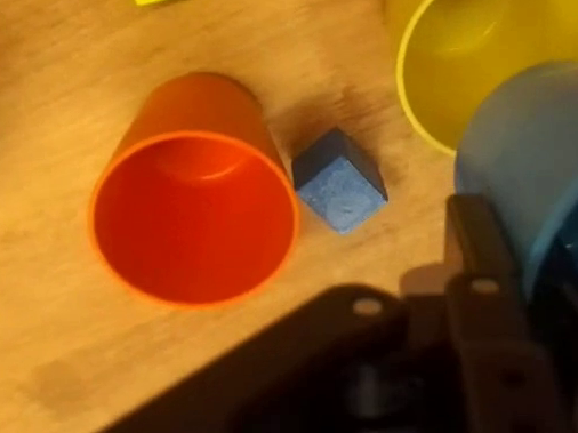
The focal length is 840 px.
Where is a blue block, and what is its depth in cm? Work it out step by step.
Pixel: (337, 176)
Edge pixels: (306, 148), (371, 214)
Size in pixels = sqrt((371 - 306)^2 + (214 - 148)^2) = 93 px
True size ≈ 4.2 cm
Distance = focal length * true size / size in pixels = 840 * 4.2 / 93 = 37.9 cm
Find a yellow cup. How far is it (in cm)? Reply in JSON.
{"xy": [495, 14], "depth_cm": 36.2}
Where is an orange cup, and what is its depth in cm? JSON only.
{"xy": [194, 205], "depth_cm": 37.9}
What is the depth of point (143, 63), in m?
0.367
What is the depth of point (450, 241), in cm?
15.9
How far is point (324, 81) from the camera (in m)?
0.381
